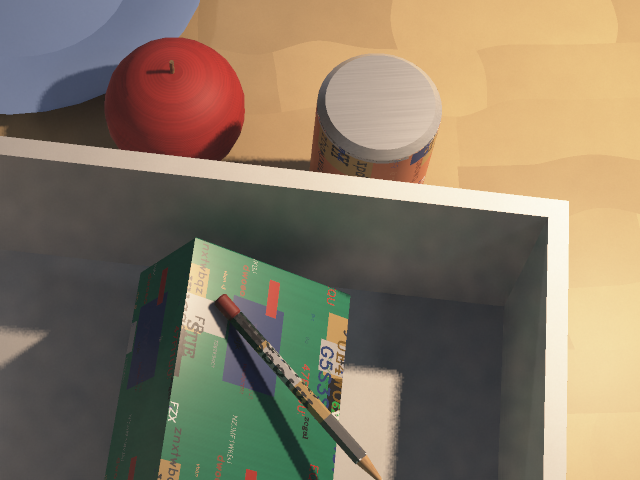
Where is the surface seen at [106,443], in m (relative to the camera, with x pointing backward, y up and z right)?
(-0.691, -0.112, -0.117)

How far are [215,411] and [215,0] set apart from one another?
325mm

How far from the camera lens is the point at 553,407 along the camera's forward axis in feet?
1.942

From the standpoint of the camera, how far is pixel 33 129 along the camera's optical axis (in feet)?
2.550

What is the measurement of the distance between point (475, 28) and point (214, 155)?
21.2cm

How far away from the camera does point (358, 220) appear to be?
2.164ft

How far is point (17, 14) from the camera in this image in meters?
0.808

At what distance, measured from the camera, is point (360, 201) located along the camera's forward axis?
0.640 metres

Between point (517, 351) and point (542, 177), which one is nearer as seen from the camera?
point (517, 351)

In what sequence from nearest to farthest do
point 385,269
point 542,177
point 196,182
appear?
point 196,182
point 385,269
point 542,177

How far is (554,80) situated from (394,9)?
0.378 feet

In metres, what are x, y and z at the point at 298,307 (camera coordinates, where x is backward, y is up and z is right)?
(-0.659, -0.035, -0.011)

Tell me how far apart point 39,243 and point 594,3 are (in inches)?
15.76

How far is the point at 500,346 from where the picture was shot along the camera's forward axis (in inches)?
28.74

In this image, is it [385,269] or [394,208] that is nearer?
[394,208]

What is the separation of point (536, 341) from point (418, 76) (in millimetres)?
153

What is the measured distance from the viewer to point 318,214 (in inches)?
25.90

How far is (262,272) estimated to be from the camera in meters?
0.653

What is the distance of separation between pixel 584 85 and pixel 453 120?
0.092 metres

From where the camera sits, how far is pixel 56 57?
0.794 metres

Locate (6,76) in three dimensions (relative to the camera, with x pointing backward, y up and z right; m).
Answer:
(-0.780, 0.101, -0.195)

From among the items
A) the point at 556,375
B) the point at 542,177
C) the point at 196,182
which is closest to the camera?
the point at 556,375

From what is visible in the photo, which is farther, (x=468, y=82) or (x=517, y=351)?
(x=468, y=82)
